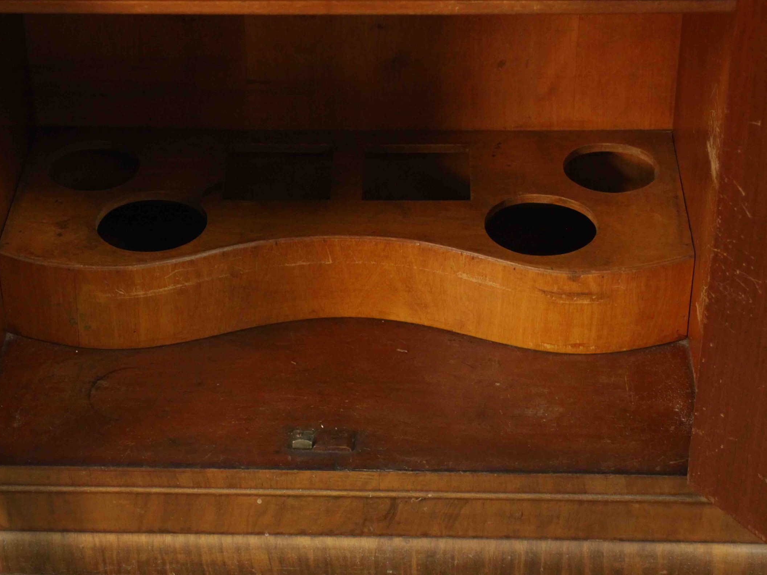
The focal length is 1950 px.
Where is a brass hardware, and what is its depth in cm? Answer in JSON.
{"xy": [322, 440], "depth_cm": 145.7}
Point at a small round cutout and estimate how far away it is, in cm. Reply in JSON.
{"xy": [151, 225], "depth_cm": 169.0}
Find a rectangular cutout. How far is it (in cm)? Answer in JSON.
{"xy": [279, 172], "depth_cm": 173.6}
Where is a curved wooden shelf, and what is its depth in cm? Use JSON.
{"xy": [352, 243], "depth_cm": 153.9}
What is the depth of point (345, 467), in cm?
144.0
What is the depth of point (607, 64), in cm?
165.6
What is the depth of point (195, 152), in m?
1.67
